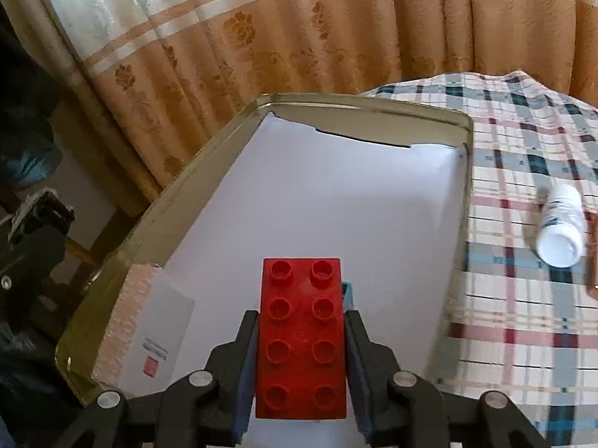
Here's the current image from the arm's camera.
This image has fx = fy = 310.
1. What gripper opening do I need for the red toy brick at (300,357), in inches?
About 1.2 inches.
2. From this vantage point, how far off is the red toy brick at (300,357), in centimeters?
That's 10.0 centimeters.
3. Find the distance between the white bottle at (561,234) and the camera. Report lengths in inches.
Around 5.5 inches.
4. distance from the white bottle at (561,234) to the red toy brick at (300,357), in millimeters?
About 171 millimeters, straight-line.
